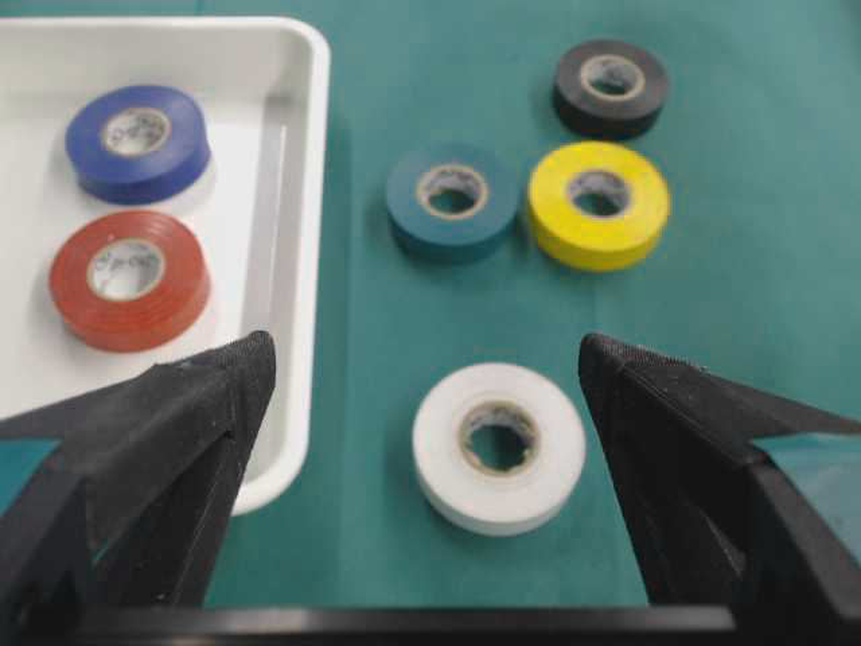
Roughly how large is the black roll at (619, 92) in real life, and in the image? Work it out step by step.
Physical size ≈ 6.4 cm
Edge pixels: (555, 76), (662, 103)
Size in pixels = √((662 - 555)² + (103 - 76)²) = 110 px
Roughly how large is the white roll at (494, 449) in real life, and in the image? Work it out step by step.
Physical size ≈ 7.6 cm
Edge pixels: (413, 449), (584, 449)
Size in pixels = 584 - 413 = 171 px
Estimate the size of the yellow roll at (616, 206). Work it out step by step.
Physical size ≈ 7.4 cm
Edge pixels: (530, 206), (669, 206)
Size in pixels = 669 - 530 = 139 px
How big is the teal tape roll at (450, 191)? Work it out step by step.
Physical size ≈ 6.9 cm
Edge pixels: (388, 203), (517, 203)
Size in pixels = 517 - 388 = 129 px
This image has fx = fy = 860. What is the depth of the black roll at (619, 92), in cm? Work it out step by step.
Depth = focal length × physical size / size in pixels = 860 × 6.4 / 110 = 50.0 cm
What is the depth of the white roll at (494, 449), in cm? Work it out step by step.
Depth = focal length × physical size / size in pixels = 860 × 7.6 / 171 = 38.2 cm
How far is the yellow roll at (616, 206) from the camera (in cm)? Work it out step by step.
Depth = focal length × physical size / size in pixels = 860 × 7.4 / 139 = 45.8 cm
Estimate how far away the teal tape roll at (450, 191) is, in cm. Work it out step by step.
Depth = focal length × physical size / size in pixels = 860 × 6.9 / 129 = 46.0 cm
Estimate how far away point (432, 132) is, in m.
0.514
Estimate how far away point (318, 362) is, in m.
0.431
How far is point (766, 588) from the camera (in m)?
0.097
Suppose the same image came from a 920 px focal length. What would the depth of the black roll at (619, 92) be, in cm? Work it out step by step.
Depth = focal length × physical size / size in pixels = 920 × 6.4 / 110 = 53.5 cm
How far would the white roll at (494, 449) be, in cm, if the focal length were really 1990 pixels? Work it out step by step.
Depth = focal length × physical size / size in pixels = 1990 × 7.6 / 171 = 88.4 cm
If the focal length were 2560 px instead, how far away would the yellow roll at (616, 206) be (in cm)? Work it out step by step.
Depth = focal length × physical size / size in pixels = 2560 × 7.4 / 139 = 136.3 cm
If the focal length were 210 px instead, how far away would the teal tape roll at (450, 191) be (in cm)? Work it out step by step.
Depth = focal length × physical size / size in pixels = 210 × 6.9 / 129 = 11.2 cm
